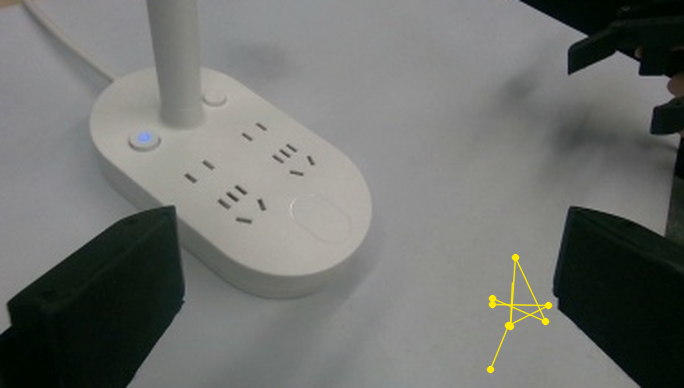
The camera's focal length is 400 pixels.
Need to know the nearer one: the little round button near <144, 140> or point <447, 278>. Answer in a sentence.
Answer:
For the little round button near <144, 140> versus point <447, 278>, closer to the camera is the little round button near <144, 140>.
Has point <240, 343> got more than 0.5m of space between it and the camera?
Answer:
No.
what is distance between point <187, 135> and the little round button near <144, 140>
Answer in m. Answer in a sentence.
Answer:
The segment joining point <187, 135> and the little round button near <144, 140> has a length of 0.023m.
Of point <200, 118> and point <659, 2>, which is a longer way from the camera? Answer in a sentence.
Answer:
When point <200, 118> and point <659, 2> are compared by camera distance, the farther is point <659, 2>.
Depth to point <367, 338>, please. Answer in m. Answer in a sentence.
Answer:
Relative to the camera, point <367, 338> sits at a depth of 0.212m.
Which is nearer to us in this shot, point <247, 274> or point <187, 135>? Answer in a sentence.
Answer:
Of point <247, 274> and point <187, 135>, the lower depth value goes to point <247, 274>.
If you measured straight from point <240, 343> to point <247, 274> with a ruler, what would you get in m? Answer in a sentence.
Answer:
The direct distance between point <240, 343> and point <247, 274> works out to 0.036m.
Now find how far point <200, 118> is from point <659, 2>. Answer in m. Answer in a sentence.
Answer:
Measured point to point, point <659, 2> and point <200, 118> are 0.356m apart.
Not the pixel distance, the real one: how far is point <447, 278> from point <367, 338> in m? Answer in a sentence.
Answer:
The distance separating point <447, 278> and point <367, 338> is roughly 0.068m.
